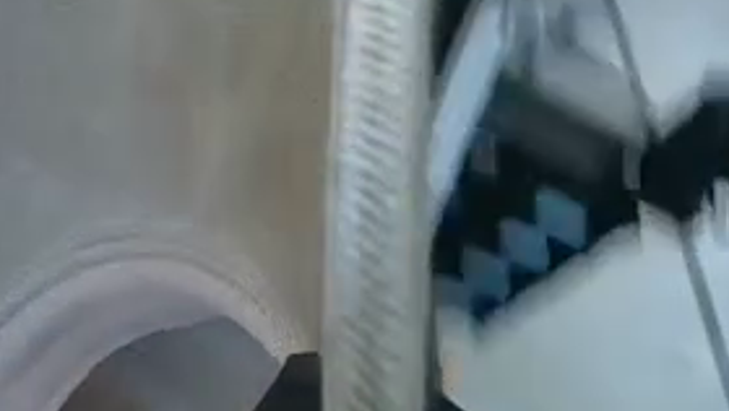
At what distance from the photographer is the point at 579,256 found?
67.2cm

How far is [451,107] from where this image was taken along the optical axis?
50.2 centimetres

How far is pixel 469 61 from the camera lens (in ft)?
1.633

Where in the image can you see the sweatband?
(95, 334)

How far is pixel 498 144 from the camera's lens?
602 millimetres
